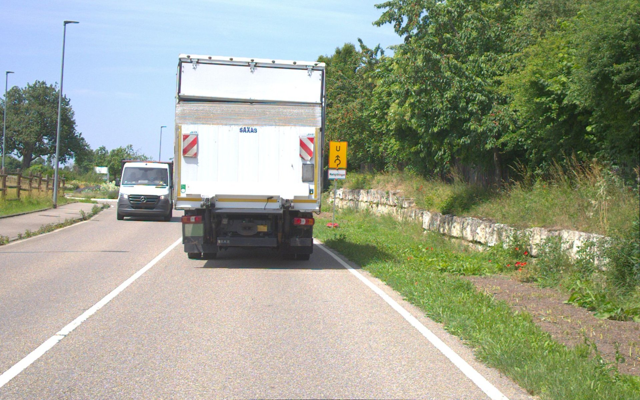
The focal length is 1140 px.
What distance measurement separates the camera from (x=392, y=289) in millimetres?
16512

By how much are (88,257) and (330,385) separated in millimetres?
14084

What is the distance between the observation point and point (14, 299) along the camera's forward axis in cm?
1418

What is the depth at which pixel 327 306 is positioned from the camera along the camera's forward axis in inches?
557

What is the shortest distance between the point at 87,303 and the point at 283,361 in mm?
4973

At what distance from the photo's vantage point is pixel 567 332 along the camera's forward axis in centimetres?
1265

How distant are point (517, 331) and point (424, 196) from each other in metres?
27.7

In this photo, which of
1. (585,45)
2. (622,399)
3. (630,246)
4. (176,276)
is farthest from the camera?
(585,45)

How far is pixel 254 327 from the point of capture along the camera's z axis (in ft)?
39.4

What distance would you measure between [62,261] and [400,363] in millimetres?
12319

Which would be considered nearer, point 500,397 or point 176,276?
point 500,397

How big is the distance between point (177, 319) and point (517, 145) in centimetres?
1534

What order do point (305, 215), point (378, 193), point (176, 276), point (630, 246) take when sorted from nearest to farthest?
point (630, 246) < point (176, 276) < point (305, 215) < point (378, 193)

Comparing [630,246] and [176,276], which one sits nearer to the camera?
[630,246]

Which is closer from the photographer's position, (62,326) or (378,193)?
(62,326)

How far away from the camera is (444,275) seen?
18454 millimetres

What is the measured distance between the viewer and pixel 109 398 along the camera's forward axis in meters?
8.04

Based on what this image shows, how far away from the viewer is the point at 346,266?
69.4 ft

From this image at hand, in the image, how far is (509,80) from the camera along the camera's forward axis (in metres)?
25.4

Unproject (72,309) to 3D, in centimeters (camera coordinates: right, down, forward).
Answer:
(-287, 132, 1336)

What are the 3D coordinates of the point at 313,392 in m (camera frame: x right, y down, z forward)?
(-0.03, 1.42, 8.30)

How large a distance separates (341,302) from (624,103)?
7399 millimetres

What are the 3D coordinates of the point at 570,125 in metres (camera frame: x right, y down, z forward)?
(5.26, -1.46, 23.77)
